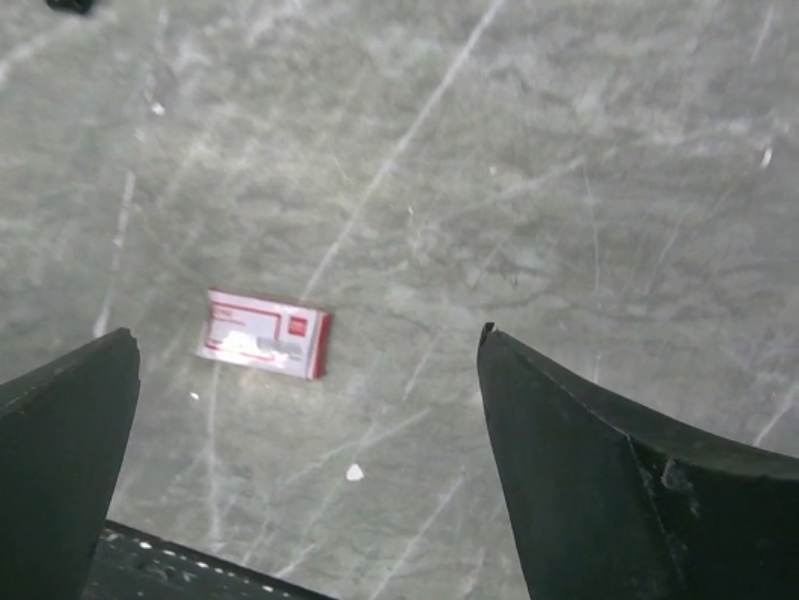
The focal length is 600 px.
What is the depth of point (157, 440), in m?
0.36
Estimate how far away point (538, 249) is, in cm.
30.9
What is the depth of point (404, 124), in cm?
32.7
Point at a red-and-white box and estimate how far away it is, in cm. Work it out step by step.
Position in the image: (258, 332)
Opposite edges: (208, 322), (326, 347)
Size in pixels = sqrt((326 - 208)^2 + (347 - 322)^2) = 121 px
Real size ≈ 6.9 cm
Distance from the camera = focal length * real size / size in pixels = 600 * 6.9 / 121 = 34.2 cm
